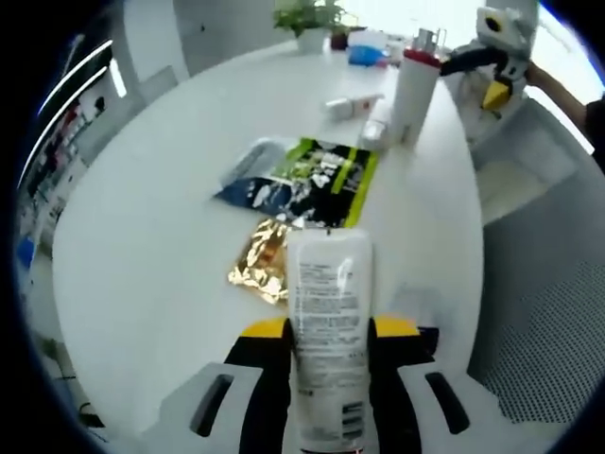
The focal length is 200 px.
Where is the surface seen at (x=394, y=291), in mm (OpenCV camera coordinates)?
(55, 45, 142)

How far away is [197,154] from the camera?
23.4 cm

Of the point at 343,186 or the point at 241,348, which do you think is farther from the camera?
the point at 343,186

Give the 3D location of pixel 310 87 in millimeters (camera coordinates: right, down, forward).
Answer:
(-25, -308, 343)

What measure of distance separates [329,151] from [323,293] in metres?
0.16

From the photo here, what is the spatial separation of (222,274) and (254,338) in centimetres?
8.6

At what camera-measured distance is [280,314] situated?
0.14 meters

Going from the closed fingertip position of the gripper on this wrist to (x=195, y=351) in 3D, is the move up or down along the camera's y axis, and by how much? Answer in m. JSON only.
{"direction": "down", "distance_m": 0.043}

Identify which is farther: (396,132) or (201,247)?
(396,132)

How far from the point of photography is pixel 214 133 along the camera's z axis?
0.853ft

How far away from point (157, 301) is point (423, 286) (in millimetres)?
237

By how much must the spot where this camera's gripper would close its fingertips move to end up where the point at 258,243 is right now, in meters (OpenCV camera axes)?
(-0.051, -0.042, 0.038)

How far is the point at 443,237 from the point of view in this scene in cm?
16.4

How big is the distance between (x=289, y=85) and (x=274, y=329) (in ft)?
1.52

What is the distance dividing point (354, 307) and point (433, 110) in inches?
16.24

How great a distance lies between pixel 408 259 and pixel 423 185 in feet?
0.30

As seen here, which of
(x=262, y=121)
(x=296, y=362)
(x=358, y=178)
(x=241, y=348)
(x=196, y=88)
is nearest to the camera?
(x=241, y=348)

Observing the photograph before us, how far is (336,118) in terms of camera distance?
0.26 m

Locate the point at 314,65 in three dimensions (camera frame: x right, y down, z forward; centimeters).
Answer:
(-2.5, -52.3, 46.5)

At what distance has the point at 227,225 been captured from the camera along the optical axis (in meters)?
0.17

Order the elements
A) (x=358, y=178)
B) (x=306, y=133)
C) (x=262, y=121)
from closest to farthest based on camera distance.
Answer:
(x=358, y=178)
(x=306, y=133)
(x=262, y=121)

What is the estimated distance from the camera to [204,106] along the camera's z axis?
33.8cm

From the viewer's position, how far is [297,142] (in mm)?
226

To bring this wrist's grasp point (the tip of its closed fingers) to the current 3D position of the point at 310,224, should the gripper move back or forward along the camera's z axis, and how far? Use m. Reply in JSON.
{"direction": "forward", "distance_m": 0.045}

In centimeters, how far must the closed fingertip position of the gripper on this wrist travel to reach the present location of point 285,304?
2.8

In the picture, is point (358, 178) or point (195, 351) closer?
point (195, 351)

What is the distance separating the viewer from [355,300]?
10.8 centimetres
